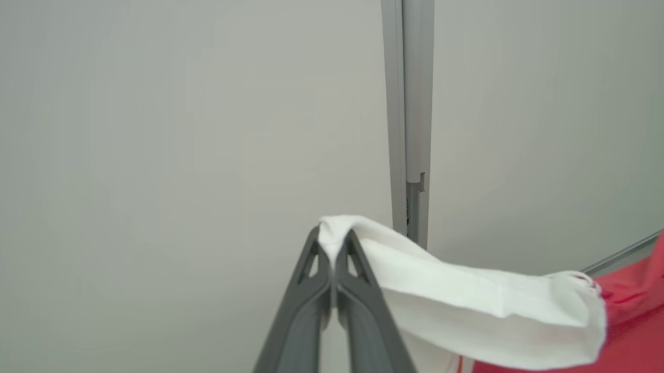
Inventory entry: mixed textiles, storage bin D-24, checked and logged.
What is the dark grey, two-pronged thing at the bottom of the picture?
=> It is a gripper with two fingers.
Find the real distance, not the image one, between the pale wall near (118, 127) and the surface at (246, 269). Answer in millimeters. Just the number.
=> 214
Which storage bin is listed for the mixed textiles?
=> The mixed textiles are listed in storage bin D-24.
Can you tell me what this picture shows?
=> A dark gripper holds up a piece of white cloth, with red cloth at the lower right and plain pale panels split by a grey vertical strip behind.
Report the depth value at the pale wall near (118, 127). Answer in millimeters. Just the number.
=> 292
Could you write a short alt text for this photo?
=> A two-fingered gripper pinches white fabric beside red fabric, in front of pale panels.
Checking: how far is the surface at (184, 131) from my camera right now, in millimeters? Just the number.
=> 308
